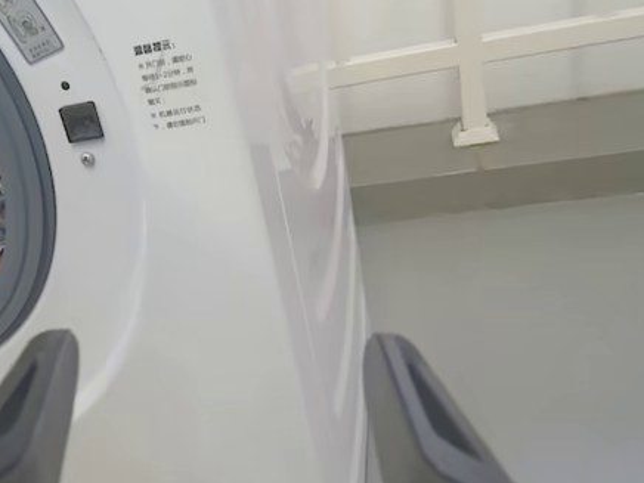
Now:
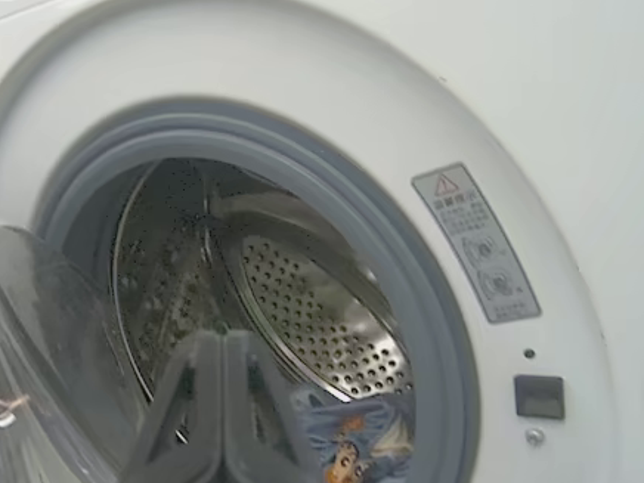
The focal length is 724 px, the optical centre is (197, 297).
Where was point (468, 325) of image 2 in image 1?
[14, 69]
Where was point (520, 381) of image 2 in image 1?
[65, 112]
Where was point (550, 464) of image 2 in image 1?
[103, 179]
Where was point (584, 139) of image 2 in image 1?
out of view
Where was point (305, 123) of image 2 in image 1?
out of view
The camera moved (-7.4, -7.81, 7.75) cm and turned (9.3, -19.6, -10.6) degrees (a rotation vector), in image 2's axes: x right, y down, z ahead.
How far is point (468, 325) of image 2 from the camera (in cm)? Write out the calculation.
In image 1: (14, 69)
Lens distortion: small
With the camera's turn undone = (14, 69) rotated by (-9.3, 19.6, 10.6) degrees = (299, 191)
Shift in x = 299 - 468 = -169 px
Pixels from centre = 299 - 197 = 102 px
Depth = (focal length * move right - pixels from centre * move ahead) / shift = (724 * (-7.4) - 102 * 7.75) / (-169) = (-5357.6 - 790.5) / (-169) = -6148.1 / (-169) = 36.4 cm
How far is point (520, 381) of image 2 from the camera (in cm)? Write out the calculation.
In image 1: (65, 112)
Lens distortion: small
With the camera's turn undone = (65, 112) rotated by (-9.3, 19.6, 10.6) degrees = (339, 236)
Shift in x = 339 - 520 = -181 px
Pixels from centre = 339 - 197 = 142 px
Depth = (focal length * move right - pixels from centre * move ahead) / shift = (724 * (-7.4) - 142 * 7.75) / (-181) = (-5357.6 - 1100.5) / (-181) = -6458.1 / (-181) = 35.7 cm
